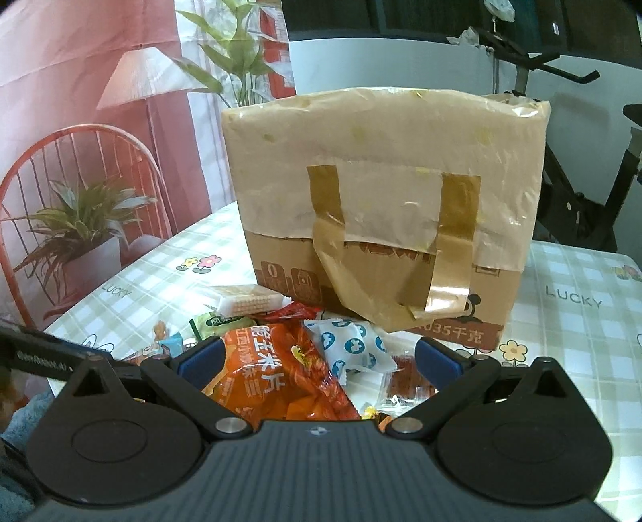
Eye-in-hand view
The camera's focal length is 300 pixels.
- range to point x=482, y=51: 1080 millimetres
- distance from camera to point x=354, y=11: 1041 millimetres
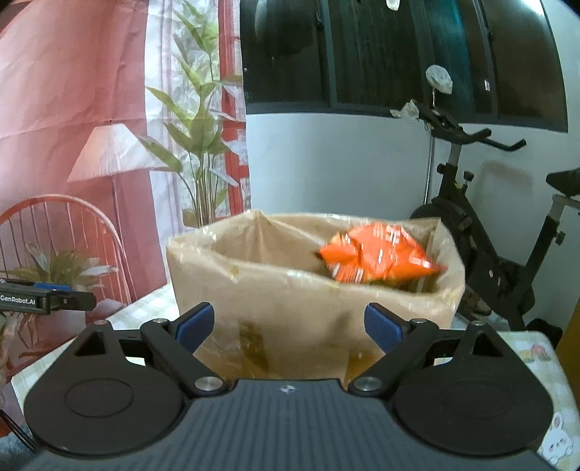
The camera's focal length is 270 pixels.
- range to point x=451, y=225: 1071 millimetres
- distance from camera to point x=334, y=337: 198 millimetres
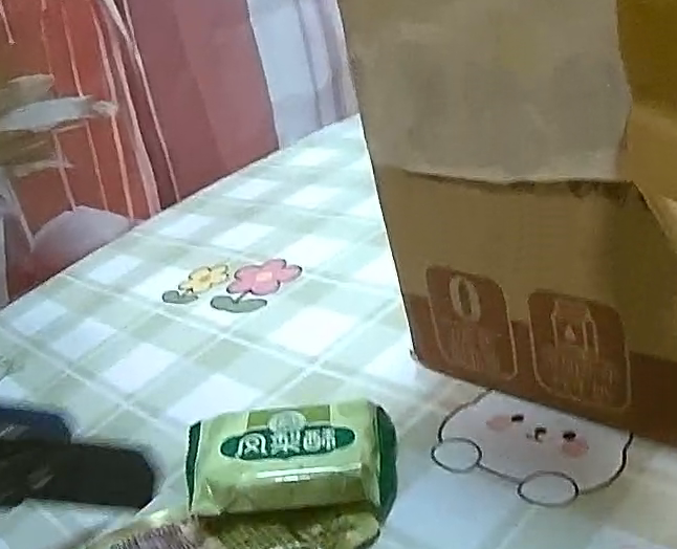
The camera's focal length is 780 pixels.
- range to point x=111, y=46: 561 millimetres
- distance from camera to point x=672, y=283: 199 millimetres
